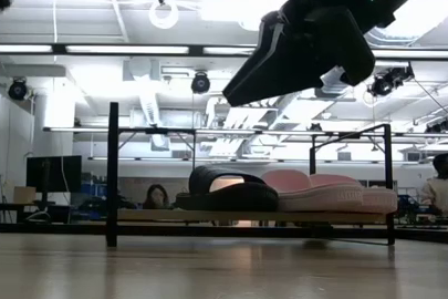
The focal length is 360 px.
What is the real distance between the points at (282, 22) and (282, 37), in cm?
7.2
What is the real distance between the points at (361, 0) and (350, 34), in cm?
7.5
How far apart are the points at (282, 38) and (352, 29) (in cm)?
5.9
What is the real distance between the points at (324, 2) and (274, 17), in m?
0.175
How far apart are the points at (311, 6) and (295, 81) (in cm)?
6.7
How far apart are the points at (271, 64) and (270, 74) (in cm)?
0.8
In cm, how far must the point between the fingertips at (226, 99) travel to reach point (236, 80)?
2.3
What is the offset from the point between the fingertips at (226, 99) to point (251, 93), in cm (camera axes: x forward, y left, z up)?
-2.6, -1.9, -0.1
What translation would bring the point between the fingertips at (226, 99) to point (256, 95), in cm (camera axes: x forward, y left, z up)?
-2.5, -2.3, -0.3
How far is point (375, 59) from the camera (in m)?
0.239
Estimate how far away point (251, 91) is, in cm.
31.6
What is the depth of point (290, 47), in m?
0.276
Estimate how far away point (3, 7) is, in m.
0.396
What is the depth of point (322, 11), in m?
0.228
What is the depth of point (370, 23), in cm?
29.4
